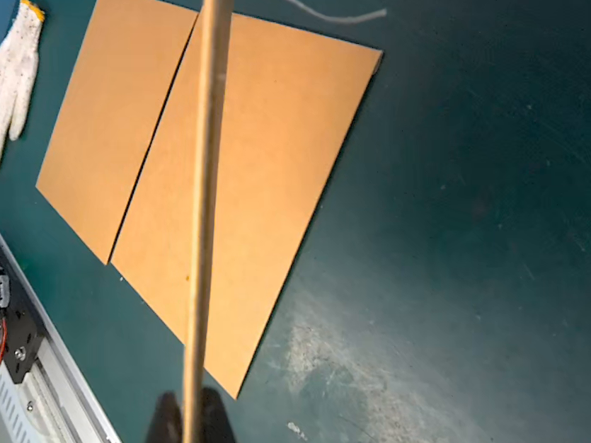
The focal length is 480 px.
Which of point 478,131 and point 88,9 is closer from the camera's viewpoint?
point 478,131

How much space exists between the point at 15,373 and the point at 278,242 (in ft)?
1.18

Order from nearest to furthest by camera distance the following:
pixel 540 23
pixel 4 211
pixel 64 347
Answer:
pixel 540 23 < pixel 64 347 < pixel 4 211

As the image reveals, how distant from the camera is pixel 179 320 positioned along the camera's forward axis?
14.81 inches

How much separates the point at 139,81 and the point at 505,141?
1.017 feet

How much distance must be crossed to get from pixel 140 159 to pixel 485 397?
0.987 ft

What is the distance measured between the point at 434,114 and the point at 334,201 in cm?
7.4

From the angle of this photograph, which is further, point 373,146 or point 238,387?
point 238,387

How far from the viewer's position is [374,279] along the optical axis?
0.992ft

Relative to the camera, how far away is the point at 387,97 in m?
0.30

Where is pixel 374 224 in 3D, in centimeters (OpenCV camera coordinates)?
(4.3, 0.0, 30.4)

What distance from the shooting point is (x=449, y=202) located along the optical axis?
284mm

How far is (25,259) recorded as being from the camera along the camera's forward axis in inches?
20.30

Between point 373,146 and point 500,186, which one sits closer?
point 500,186

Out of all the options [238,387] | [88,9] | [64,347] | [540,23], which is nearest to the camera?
[540,23]

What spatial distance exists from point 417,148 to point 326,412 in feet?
0.50

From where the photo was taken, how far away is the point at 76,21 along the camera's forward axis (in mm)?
507

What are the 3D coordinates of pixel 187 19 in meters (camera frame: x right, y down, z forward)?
(-0.096, -0.169, 0.401)

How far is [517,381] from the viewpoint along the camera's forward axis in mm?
265

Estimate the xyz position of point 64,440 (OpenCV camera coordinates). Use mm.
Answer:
(-222, 195, 445)

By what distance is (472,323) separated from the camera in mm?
276

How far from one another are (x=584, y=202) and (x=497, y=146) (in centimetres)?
4.2

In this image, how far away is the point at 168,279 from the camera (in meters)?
0.39
